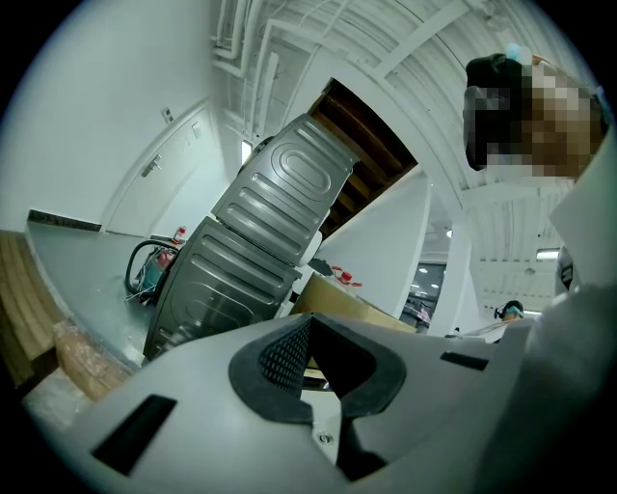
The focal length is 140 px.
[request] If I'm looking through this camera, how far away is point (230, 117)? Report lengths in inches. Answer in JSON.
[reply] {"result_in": 69.8}
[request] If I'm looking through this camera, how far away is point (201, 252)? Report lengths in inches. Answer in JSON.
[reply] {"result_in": 22.3}
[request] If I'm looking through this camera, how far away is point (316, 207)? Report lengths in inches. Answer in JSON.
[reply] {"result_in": 31.1}
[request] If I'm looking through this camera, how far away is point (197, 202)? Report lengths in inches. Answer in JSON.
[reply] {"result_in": 110.8}
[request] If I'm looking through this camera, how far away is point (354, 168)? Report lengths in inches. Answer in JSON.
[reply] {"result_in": 67.0}
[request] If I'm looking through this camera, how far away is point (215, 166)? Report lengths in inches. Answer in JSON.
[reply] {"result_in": 106.4}
